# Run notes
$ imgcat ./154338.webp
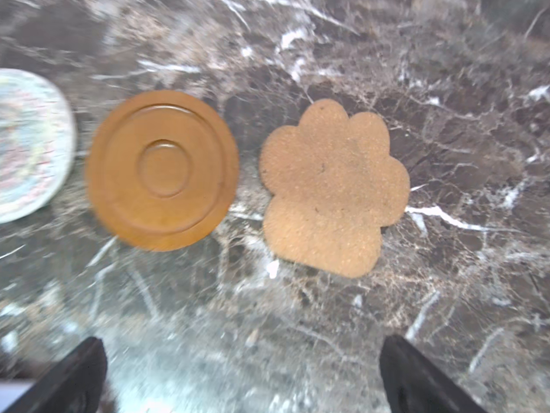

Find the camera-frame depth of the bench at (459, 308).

About 249 mm

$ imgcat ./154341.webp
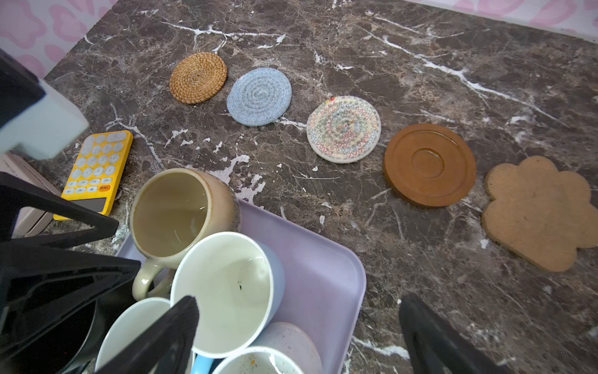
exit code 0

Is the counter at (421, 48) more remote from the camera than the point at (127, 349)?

Yes

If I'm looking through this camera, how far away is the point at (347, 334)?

About 225 mm

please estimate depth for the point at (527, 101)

About 291 mm

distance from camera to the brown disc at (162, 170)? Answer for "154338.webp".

About 205 mm

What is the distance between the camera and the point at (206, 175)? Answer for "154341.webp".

About 225 mm

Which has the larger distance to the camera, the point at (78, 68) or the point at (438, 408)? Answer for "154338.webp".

The point at (78, 68)

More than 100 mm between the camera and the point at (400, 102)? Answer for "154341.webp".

Yes

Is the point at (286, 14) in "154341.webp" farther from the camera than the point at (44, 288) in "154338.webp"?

Yes

